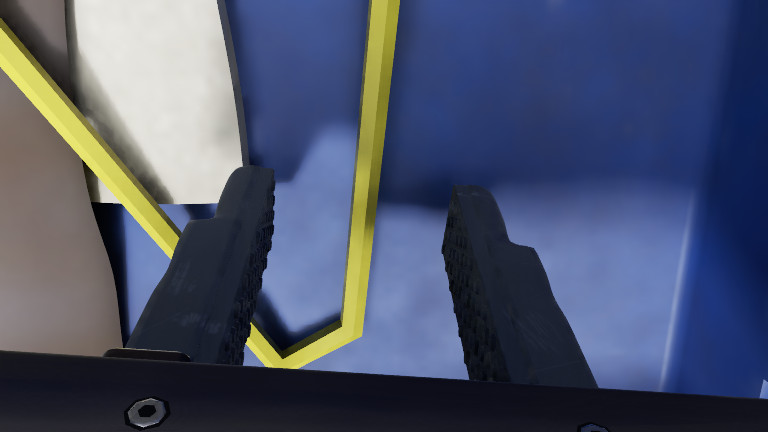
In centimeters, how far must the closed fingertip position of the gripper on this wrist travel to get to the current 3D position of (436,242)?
3.4

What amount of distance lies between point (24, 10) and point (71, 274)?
0.07 metres

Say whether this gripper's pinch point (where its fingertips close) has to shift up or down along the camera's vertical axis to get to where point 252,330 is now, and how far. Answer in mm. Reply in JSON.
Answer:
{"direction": "down", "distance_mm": 35}

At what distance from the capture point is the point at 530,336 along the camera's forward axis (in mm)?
107

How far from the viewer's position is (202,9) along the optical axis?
0.504 ft

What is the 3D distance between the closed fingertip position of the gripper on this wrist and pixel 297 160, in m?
0.03

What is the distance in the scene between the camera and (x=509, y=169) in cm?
18.1

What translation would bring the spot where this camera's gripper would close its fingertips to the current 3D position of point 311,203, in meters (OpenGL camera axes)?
(-0.015, 0.002, -0.019)

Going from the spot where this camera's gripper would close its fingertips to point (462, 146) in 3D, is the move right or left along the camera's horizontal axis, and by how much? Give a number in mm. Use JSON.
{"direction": "right", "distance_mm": 28}

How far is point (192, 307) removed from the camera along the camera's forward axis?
104 millimetres

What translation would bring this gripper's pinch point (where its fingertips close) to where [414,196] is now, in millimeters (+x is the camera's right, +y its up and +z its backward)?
(15, 4, -19)

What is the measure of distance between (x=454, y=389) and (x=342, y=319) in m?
0.12

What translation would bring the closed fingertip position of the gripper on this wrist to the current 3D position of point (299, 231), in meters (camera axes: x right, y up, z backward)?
(-0.019, -0.006, -0.022)

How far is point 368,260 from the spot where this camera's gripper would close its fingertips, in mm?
23

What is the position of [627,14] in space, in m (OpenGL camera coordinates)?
(0.065, 0.054, -0.167)

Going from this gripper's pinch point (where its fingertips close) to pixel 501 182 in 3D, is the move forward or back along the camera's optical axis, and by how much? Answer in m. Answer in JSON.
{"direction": "forward", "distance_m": 0.019}

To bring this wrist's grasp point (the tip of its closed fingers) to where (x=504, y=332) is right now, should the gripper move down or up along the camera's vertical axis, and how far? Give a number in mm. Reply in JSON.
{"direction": "down", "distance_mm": 22}

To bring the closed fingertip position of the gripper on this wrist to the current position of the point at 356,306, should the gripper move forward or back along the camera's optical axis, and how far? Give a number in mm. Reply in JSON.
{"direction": "forward", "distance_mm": 21}

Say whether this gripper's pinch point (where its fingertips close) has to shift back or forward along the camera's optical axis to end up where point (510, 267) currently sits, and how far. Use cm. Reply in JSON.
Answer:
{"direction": "back", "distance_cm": 3.8}
